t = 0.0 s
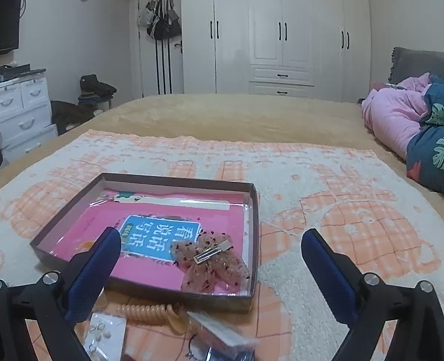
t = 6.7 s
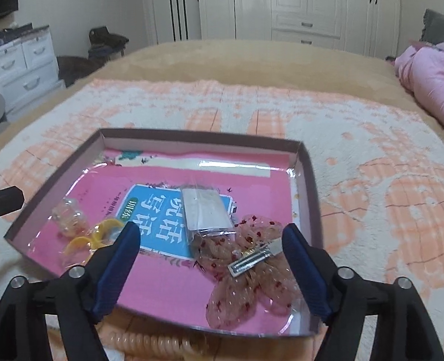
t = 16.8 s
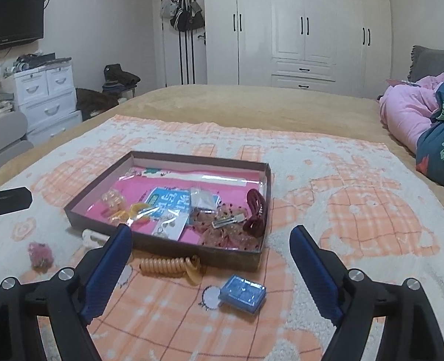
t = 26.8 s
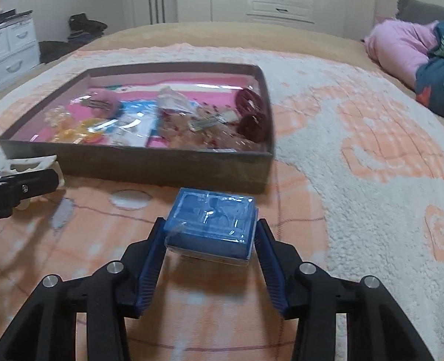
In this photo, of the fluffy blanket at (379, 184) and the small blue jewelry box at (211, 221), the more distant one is the fluffy blanket.
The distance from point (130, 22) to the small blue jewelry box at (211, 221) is 3.641 metres.
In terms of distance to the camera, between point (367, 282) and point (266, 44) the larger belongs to point (266, 44).
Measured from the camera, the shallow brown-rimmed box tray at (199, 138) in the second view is 0.296 metres away.
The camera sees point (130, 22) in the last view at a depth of 2.547 metres.
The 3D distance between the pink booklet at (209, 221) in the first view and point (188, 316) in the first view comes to 0.168 metres.
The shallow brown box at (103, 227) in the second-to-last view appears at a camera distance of 0.275 metres.
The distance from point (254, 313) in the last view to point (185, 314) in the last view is 0.036 metres.
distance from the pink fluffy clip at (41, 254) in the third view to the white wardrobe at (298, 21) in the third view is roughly 2.860 metres
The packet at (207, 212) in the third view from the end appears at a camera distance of 0.209 metres.
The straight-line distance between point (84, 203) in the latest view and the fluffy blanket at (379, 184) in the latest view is 0.257 metres.
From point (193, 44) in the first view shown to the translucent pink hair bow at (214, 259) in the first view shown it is 2.693 metres.
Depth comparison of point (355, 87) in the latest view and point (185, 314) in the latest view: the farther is point (355, 87) in the latest view.
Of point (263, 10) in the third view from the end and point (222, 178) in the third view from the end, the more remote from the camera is point (263, 10) in the third view from the end.
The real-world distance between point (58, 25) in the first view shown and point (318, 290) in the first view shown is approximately 2.632 metres.
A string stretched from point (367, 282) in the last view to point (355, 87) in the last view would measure 0.425 metres.
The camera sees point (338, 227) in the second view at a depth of 0.211 metres.
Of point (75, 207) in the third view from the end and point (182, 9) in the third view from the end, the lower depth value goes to point (75, 207) in the third view from the end.
